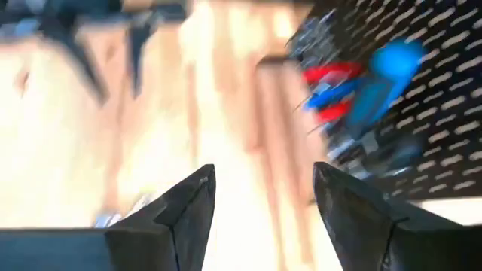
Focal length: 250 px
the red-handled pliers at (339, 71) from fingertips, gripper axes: right by 12 cm, up by 2 cm, forward by 22 cm
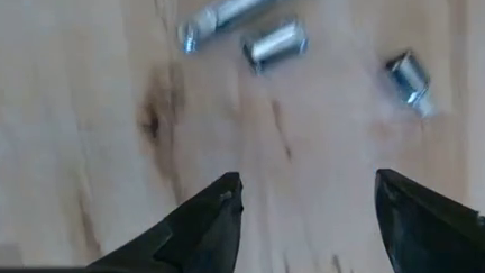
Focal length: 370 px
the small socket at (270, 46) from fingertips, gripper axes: left by 1 cm, up by 4 cm, forward by 4 cm
